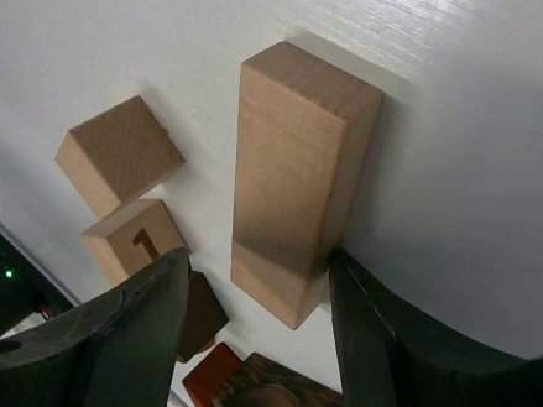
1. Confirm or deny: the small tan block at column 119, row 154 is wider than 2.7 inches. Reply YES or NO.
NO
